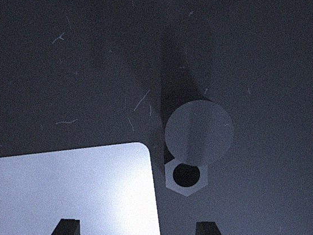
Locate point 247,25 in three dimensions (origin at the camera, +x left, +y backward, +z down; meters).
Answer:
(-0.065, -0.177, -0.066)

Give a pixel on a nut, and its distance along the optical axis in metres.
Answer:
[184,182], 0.192 metres

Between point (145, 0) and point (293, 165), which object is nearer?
point (145, 0)

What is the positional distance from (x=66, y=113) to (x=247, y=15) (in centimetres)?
15.3

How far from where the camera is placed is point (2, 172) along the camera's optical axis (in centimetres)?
19.5

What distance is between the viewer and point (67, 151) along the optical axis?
0.19 meters

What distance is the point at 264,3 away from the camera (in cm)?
17.4

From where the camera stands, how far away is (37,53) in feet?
0.58

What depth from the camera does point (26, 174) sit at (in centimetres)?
19.6

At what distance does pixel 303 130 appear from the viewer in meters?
0.20

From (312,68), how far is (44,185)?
23.1 cm

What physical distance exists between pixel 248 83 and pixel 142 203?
0.426ft

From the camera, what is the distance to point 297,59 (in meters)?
0.18

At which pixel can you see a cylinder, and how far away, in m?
[195, 128], 0.127 m

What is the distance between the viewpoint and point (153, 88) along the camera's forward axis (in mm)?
185

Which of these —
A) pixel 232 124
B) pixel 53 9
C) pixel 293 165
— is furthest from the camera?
pixel 293 165

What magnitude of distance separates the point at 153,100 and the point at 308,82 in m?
0.12

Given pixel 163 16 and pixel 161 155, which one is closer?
pixel 163 16

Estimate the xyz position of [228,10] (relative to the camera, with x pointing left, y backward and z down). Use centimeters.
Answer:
(-5.1, -17.4, -7.6)
